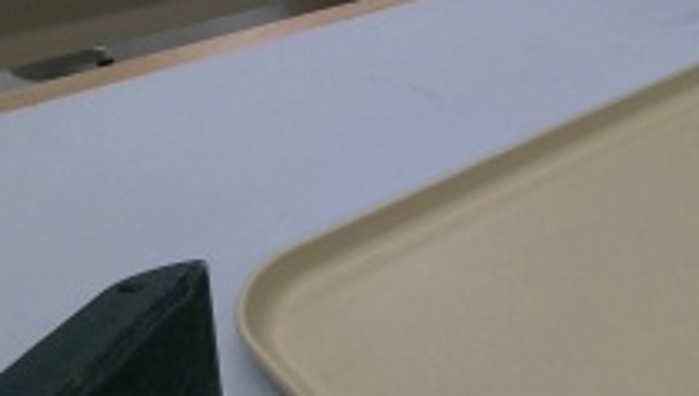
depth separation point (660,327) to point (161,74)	0.229 m
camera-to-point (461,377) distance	0.198 m
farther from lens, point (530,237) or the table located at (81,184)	the table located at (81,184)
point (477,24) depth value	0.463 m
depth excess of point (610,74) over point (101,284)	0.117 m
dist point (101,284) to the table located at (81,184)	0.079 m
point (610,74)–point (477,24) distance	0.111 m
